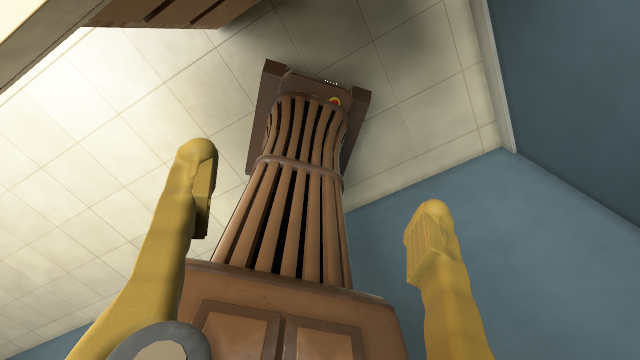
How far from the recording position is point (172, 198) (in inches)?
3.44

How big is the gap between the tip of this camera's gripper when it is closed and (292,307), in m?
0.246

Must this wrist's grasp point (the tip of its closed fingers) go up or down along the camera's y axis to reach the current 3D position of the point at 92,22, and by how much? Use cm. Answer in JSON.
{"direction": "up", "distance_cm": 29.5}

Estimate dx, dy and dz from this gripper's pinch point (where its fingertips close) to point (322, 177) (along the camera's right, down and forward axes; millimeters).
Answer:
(7, -13, 571)

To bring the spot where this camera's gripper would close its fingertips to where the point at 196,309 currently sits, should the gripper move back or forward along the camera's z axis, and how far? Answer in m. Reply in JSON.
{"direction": "forward", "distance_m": 0.156}

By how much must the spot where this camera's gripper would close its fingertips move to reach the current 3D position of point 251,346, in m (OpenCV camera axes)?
(-0.069, 0.163, 0.132)

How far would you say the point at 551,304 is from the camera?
2.388 ft

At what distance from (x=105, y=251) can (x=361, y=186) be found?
1.706m

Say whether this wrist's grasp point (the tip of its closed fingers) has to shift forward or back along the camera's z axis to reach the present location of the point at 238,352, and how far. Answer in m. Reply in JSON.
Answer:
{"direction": "forward", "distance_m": 0.124}

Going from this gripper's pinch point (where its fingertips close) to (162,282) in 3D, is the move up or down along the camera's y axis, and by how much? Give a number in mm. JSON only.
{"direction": "down", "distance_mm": 18}

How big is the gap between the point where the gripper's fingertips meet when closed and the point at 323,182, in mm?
543

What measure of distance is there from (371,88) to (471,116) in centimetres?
50.9

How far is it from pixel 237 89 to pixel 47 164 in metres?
1.145

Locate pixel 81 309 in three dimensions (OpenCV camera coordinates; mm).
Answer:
(-1831, 994, 2017)

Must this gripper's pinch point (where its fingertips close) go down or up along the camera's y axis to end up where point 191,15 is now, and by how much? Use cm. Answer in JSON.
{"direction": "up", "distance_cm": 44.1}

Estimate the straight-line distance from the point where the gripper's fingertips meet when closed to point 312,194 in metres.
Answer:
0.465

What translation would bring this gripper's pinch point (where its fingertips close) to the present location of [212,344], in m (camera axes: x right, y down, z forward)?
(-0.106, 0.156, 0.124)

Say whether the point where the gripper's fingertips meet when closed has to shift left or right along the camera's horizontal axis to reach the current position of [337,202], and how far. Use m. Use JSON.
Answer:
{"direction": "right", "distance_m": 0.042}

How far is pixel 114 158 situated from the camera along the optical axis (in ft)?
4.545

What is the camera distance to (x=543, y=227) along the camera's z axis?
0.906 m
